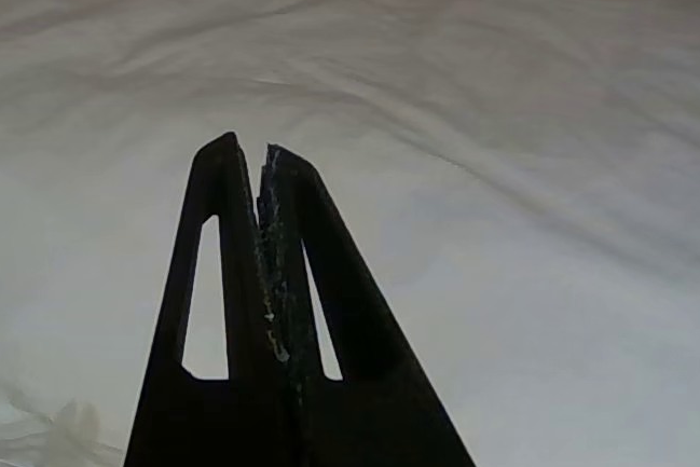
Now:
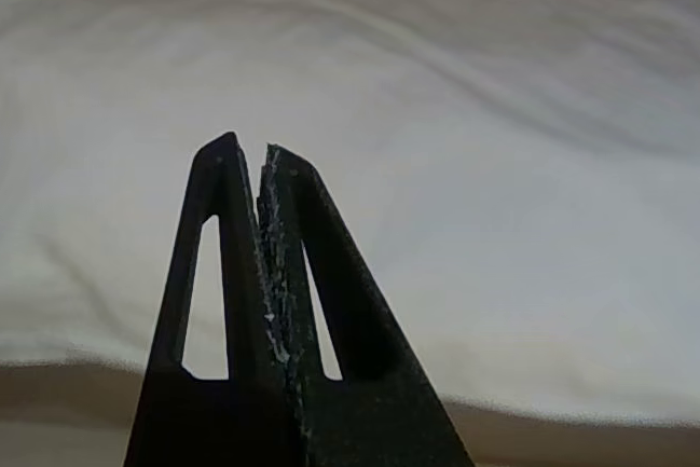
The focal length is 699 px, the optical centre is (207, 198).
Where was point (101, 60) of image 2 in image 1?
[73, 167]
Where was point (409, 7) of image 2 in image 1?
[440, 88]
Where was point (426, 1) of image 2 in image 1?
[460, 81]
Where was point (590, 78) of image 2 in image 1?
[660, 181]
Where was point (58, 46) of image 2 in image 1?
[21, 149]
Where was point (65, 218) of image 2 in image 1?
[29, 361]
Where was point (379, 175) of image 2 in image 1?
[410, 308]
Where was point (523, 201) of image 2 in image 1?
[585, 340]
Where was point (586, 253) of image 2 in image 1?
[661, 404]
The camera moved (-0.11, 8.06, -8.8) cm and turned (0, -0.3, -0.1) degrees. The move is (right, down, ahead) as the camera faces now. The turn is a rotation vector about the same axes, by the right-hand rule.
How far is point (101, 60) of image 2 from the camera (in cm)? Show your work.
Match in image 1: (73, 167)
Lens distortion: small
Corrected for the turn = (73, 167) rotated by (0, 0.3, 0.1) degrees = (77, 167)
Disparity in y = 167 - 60 = 107 px
Pixels from centre = 167 - 198 = -31 px
Depth = (focal length * move down - pixels from centre * move ahead) / disparity = (699 * 8.06 - (-31) * (-8.8)) / 107 = (5633.94 - 272.8) / 107 = 5361.14 / 107 = 50.1 cm
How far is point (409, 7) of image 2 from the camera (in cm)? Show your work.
Match in image 1: (440, 88)
Lens distortion: small
Corrected for the turn = (440, 88) rotated by (0, 0.3, 0.1) degrees = (444, 88)
Disparity in y = 88 - 7 = 81 px
Pixels from centre = 88 - 198 = -110 px
Depth = (focal length * move down - pixels from centre * move ahead) / disparity = (699 * 8.06 - (-110) * (-8.8)) / 81 = (5633.94 - 968) / 81 = 4665.94 / 81 = 57.6 cm
